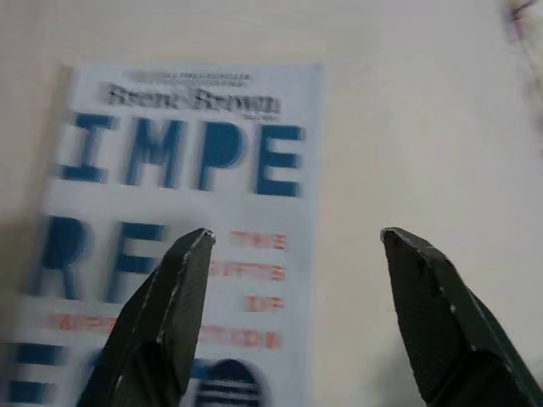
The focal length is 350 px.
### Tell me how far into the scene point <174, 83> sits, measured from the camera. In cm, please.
21.0

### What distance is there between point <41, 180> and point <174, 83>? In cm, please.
9.1

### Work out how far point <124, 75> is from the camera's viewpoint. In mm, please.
212

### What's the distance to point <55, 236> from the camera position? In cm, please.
17.7

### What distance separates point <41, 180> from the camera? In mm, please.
184

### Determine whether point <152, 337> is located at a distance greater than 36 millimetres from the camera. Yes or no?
yes

